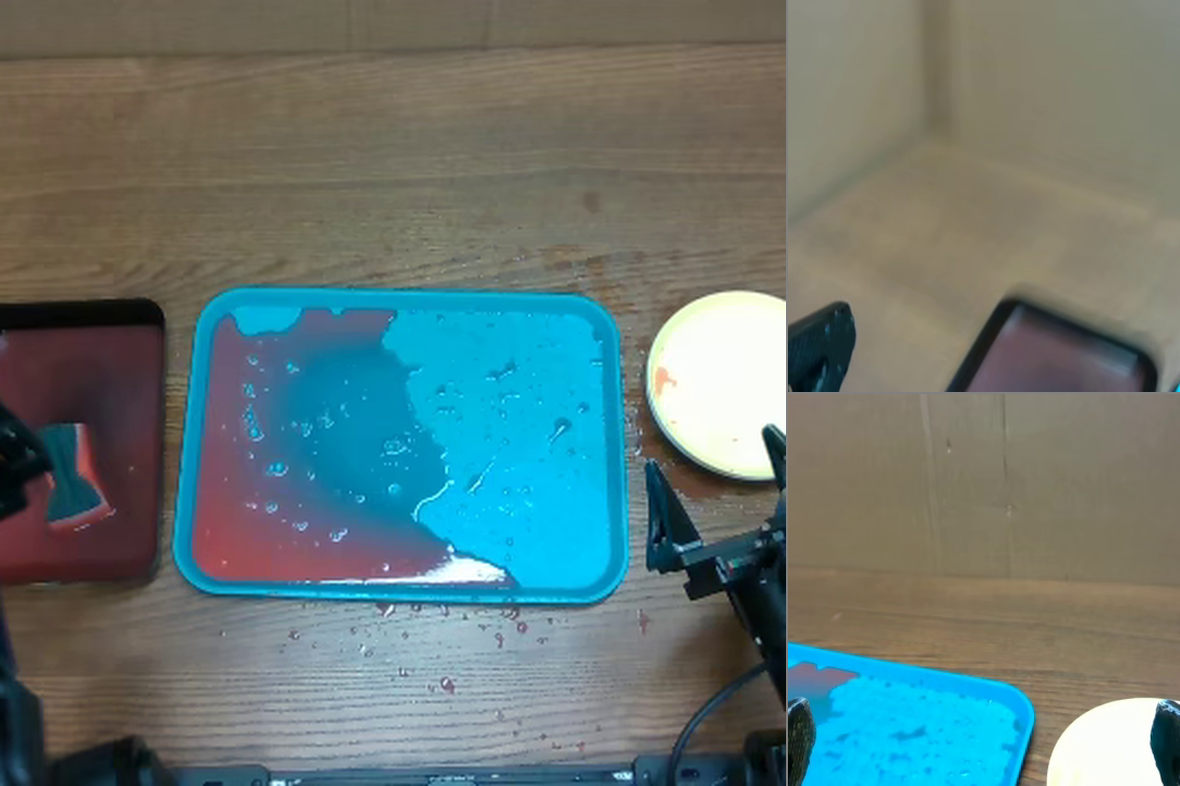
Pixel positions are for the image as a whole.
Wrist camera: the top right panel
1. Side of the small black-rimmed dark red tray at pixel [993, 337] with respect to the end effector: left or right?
left
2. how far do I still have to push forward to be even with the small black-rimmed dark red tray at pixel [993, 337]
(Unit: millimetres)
228
